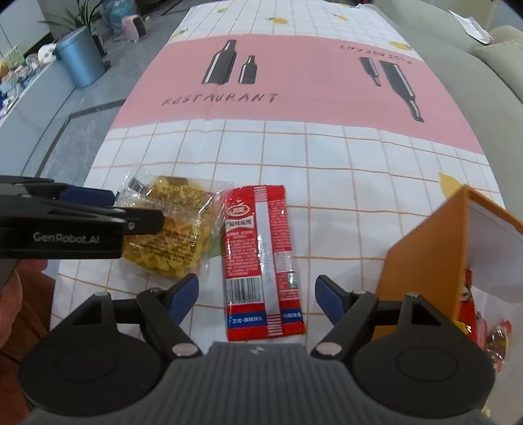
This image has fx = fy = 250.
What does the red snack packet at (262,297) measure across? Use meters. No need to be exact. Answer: 0.06 m
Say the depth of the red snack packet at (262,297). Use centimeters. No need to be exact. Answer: 19 cm
